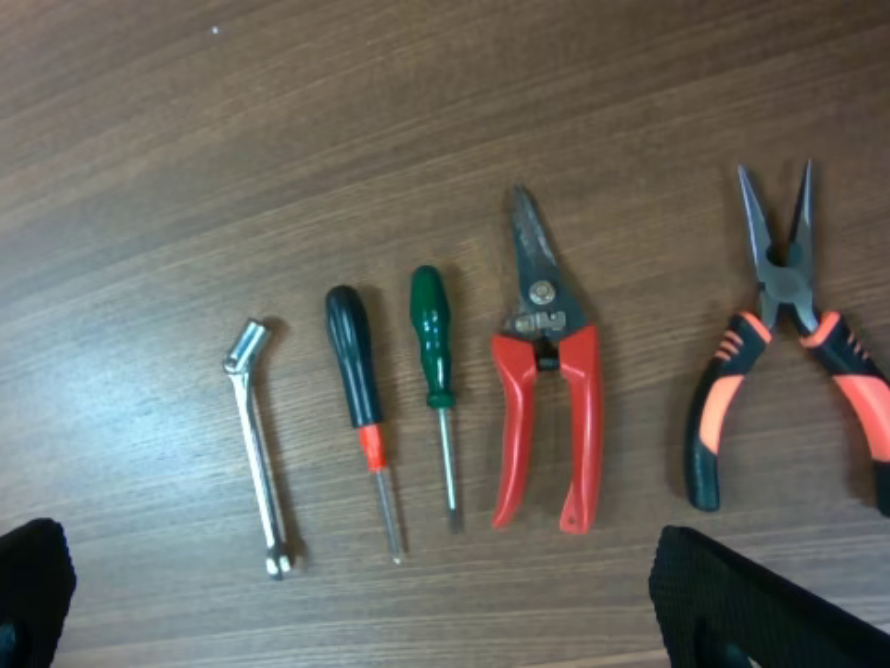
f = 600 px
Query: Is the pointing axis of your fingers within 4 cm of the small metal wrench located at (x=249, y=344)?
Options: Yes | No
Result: No
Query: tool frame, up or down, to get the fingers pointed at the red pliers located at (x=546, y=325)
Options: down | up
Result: down
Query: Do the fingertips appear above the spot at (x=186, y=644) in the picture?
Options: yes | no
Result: yes
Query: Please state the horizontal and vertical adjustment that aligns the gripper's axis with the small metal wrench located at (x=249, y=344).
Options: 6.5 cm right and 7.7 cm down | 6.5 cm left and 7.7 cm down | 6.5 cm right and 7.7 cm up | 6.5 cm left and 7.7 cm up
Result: 6.5 cm left and 7.7 cm down
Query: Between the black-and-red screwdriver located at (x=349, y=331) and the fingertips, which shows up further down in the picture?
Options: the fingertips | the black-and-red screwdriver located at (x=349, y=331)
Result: the fingertips
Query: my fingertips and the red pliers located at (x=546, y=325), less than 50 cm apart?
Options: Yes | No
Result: Yes
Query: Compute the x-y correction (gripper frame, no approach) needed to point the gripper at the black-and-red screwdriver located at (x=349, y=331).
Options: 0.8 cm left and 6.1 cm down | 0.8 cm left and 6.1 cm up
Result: 0.8 cm left and 6.1 cm down
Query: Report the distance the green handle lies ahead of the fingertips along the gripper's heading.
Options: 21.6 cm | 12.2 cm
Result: 21.6 cm
